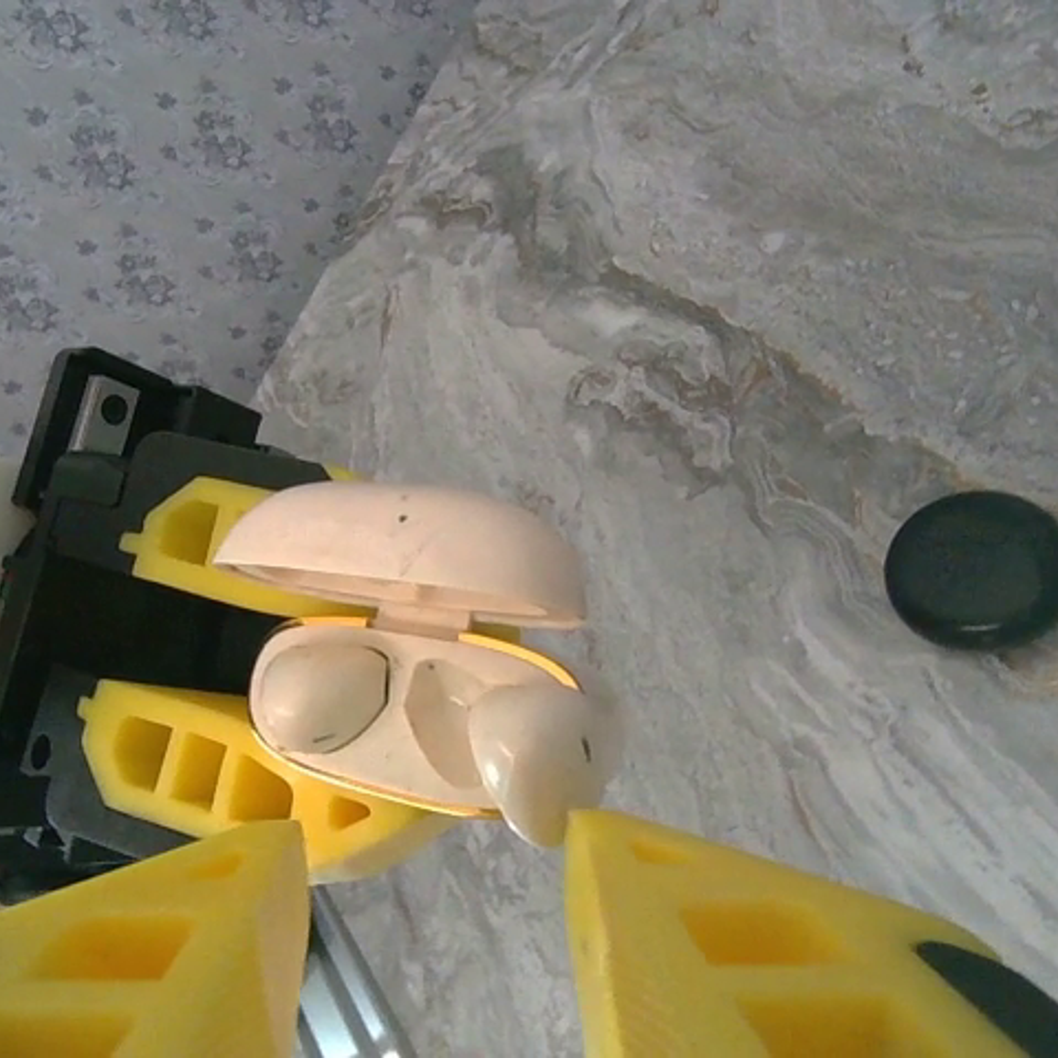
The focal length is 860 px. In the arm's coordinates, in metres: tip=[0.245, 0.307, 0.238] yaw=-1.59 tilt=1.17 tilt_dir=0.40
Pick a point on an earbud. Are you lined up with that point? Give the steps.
Earbud: pixel (322, 693)
Where the gripper would land, going straight down: (1004, 968)
Error right in the image: about -0.016 m
Error up in the image: about 0.023 m
Image right, in the arm's axes = (cos(yaw), sin(yaw)) = (cos(-1.59), sin(-1.59)) = (-0.019, -1.000)
Image up, in the arm's axes = (-sin(yaw), cos(yaw)) = (1.000, -0.019)
Move = error right * image right + error up * image up = -0.016 * (-0.019, -1.000) + 0.023 * (1.000, -0.019) = (0.023, 0.016) m
Target = tip + move = (0.245, 0.307) + (0.023, 0.016) = (0.268, 0.323) m
Distance to move = sqrt(0.023^2 + 0.016^2) = 0.028 m
Lined up (within 0.02 m)? 0.028 >= 0.02, so no
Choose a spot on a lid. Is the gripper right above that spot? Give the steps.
Lid: pixel (347, 541)
Where the gripper would land, going straight down: (1004, 968)
Error right in the image: about -0.006 m
Error up in the image: about 0.039 m
Image right, in the arm's axes = (cos(yaw), sin(yaw)) = (cos(-1.59), sin(-1.59)) = (-0.019, -1.000)
Image up, in the arm's axes = (-sin(yaw), cos(yaw)) = (1.000, -0.019)
Move = error right * image right + error up * image up = -0.006 * (-0.019, -1.000) + 0.039 * (1.000, -0.019) = (0.039, 0.005) m
Target = tip + move = (0.245, 0.307) + (0.039, 0.005) = (0.284, 0.312) m
Distance to move = sqrt(0.039^2 + 0.005^2) = 0.039 m
Lined up (within 0.02 m)? 0.039 >= 0.02, so no
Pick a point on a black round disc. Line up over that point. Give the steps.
Black round disc: pixel (979, 567)
Where the gripper would land, going straight down: (1004, 968)
Error right in the image: about 0.032 m (as if seen from straight overhead; perspective puts the point's pixel left of the landing spot)
Error up in the image: about 0.102 m
Image right, in the arm's axes = (cos(yaw), sin(yaw)) = (cos(-1.59), sin(-1.59)) = (-0.019, -1.000)
Image up, in the arm's axes = (-sin(yaw), cos(yaw)) = (1.000, -0.019)
Move = error right * image right + error up * image up = 0.032 * (-0.019, -1.000) + 0.102 * (1.000, -0.019) = (0.101, -0.034) m
Target = tip + move = (0.245, 0.307) + (0.101, -0.034) = (0.346, 0.273) m
Distance to move = sqrt(0.101^2 + (-0.034)^2) = 0.107 m
Lined up to begin with (within 0.02 m)? 0.107 >= 0.02, so no
